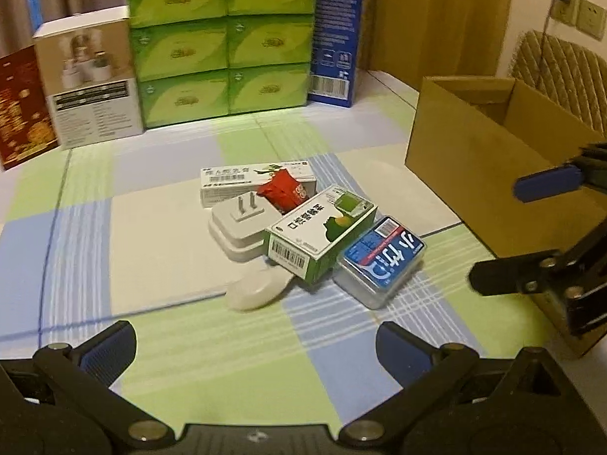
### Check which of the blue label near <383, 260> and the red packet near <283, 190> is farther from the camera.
The red packet

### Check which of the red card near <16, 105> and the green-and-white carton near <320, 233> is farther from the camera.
The red card

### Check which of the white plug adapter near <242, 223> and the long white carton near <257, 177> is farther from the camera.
The long white carton

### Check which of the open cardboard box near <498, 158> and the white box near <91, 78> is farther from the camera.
The white box

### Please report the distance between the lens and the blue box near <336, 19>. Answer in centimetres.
48 centimetres

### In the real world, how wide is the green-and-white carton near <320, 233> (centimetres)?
6 centimetres

